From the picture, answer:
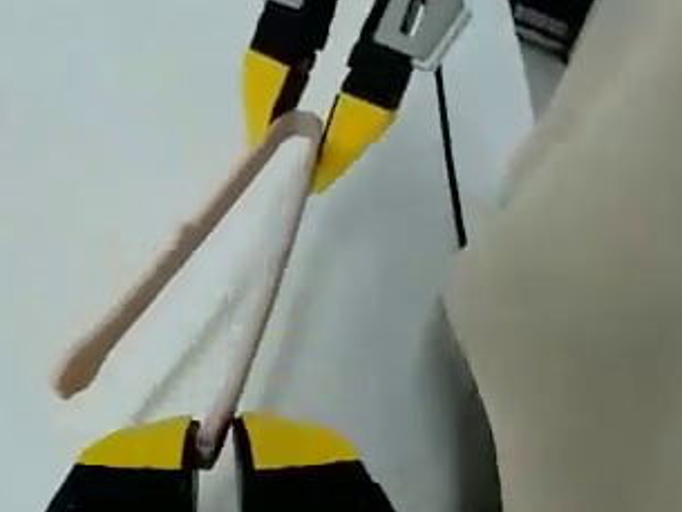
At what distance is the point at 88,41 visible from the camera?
0.314 meters

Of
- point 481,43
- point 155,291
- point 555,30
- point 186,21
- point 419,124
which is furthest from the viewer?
point 555,30

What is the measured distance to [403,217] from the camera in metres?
0.264

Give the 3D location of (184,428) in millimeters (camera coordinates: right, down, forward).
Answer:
(-33, 40, 99)

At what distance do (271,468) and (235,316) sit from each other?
4.71 inches

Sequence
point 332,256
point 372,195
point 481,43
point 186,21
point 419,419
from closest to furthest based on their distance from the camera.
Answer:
point 419,419 < point 332,256 < point 372,195 < point 186,21 < point 481,43

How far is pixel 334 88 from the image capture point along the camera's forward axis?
336mm

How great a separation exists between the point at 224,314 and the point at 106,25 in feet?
0.991

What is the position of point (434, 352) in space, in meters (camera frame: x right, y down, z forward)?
(0.045, 0.044, 0.214)

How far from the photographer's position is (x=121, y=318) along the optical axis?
0.130 m

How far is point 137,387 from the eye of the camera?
167 millimetres

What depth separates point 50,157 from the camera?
22.7 centimetres

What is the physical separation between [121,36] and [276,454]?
0.363 metres

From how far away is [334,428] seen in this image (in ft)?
0.590

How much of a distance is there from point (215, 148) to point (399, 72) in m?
0.137

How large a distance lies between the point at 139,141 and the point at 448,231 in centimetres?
18.6

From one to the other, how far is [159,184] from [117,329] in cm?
12.6

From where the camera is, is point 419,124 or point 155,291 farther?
point 419,124

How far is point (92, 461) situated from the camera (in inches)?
2.97

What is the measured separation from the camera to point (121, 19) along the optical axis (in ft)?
1.143

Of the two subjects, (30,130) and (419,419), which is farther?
(30,130)

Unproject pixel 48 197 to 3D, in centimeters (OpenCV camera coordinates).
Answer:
(-14.9, -2.8, 20.9)
